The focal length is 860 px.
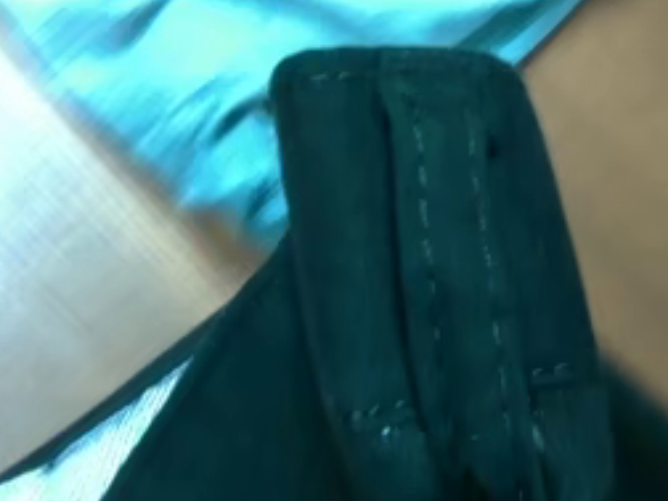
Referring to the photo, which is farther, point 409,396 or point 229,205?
point 229,205

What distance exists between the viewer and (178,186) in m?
0.30

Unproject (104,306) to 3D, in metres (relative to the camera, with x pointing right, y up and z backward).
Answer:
(-0.072, -0.018, -0.303)

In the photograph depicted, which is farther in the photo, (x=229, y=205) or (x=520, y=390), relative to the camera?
(x=229, y=205)

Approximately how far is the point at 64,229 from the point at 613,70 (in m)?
0.24

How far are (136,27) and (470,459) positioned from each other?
235mm

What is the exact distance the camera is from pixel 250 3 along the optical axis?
292 millimetres

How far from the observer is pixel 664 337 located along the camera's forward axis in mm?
350

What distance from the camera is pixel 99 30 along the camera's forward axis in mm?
294

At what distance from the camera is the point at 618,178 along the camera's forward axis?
0.37 m

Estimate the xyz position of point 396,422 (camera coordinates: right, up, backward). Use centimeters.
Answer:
(0.7, -1.8, -9.2)

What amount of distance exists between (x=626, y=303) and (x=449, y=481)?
282 millimetres

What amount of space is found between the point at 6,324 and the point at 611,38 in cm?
27.5

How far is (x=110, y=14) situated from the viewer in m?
0.29

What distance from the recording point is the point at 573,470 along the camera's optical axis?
9.0 centimetres

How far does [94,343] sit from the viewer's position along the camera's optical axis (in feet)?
0.98

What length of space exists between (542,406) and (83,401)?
0.748 ft

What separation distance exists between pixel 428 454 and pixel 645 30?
1.173 ft

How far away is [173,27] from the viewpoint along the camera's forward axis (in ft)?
0.94

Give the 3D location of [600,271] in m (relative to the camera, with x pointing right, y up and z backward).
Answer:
(0.112, -0.009, -0.352)
